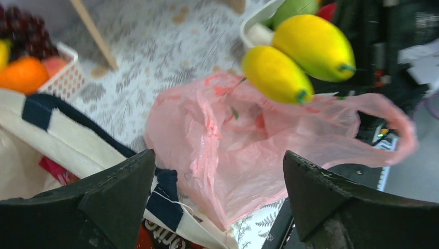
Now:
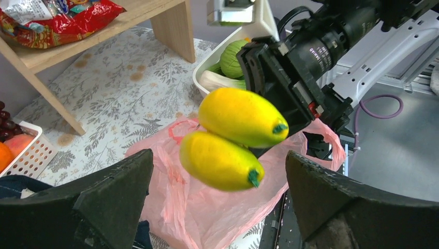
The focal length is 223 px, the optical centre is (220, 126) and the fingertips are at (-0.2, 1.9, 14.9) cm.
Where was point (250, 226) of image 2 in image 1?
[276, 199]
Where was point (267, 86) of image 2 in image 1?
[350, 34]
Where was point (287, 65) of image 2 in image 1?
[382, 20]
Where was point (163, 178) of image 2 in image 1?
[195, 128]
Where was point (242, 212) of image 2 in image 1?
[269, 183]
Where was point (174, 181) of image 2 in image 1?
[210, 133]
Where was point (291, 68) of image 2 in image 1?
[384, 25]
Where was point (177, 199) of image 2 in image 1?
[210, 153]
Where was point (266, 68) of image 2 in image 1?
[360, 14]
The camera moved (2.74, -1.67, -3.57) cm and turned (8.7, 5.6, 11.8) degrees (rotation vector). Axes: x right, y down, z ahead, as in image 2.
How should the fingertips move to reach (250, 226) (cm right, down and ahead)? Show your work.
Match in image 1: (276, 199)
Lens distortion: small
Corrected for the turn = (276, 199) rotated by (-8.7, -5.6, -11.8) degrees = (274, 225)
Parallax in x = 274 - 250 = 24 px
Pixels from centre = 274 - 220 = 54 px
Depth = (focal length * move right - pixels from centre * move ahead) / parallax = (223 * 2.74 - 54 * (-3.57)) / 24 = (611.02 - (-192.78)) / 24 = 803.8 / 24 = 33.5 cm
Right of the camera = (x - centre x) * depth / focal length = (250 - 220) * 33.5 / 223 = 4.5 cm
Down from the camera = (y - centre y) * depth / focal length = (226 - 126) * 33.5 / 223 = 15.0 cm
From the fingertips = (right, down, depth) - fingertips = (4.5, 15.0, 33.5) - (-0.2, 1.9, 14.9) = (4.7, 13.1, 18.6) cm
Would the fingertips close on that exact spot? no
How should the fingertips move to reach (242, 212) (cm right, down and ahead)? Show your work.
Match in image 1: (269, 183)
Lens distortion: small
Corrected for the turn = (269, 183) rotated by (-8.7, -5.6, -11.8) degrees = (263, 209)
Parallax in x = 263 - 242 = 21 px
Pixels from centre = 263 - 220 = 43 px
Depth = (focal length * move right - pixels from centre * move ahead) / parallax = (223 * 2.74 - 43 * (-3.57)) / 21 = (611.02 - (-153.51)) / 21 = 764.53 / 21 = 36.4 cm
Right of the camera = (x - centre x) * depth / focal length = (242 - 220) * 36.4 / 223 = 3.6 cm
Down from the camera = (y - centre y) * depth / focal length = (212 - 126) * 36.4 / 223 = 14.0 cm
From the fingertips = (right, down, depth) - fingertips = (3.6, 14.0, 36.4) - (-0.2, 1.9, 14.9) = (3.8, 12.1, 21.5) cm
Would the fingertips close on that exact spot? no
